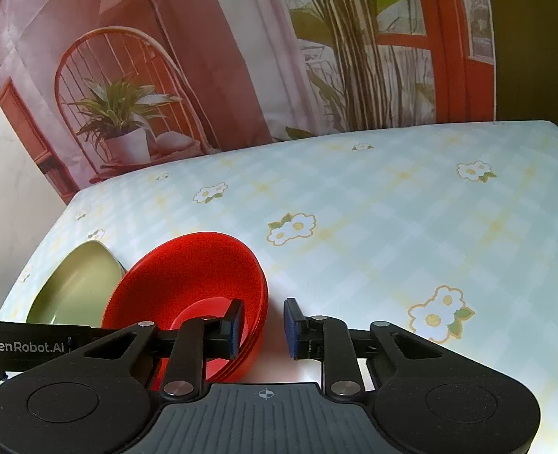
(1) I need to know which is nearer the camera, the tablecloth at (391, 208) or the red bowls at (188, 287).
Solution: red bowls
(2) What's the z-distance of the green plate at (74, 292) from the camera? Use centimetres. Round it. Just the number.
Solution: 26
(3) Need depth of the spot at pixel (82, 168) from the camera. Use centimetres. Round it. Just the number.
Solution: 67
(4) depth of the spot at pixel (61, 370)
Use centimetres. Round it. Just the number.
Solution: 5
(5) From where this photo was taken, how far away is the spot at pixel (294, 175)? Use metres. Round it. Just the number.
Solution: 0.33
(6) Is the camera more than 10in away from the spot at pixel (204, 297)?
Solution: No.
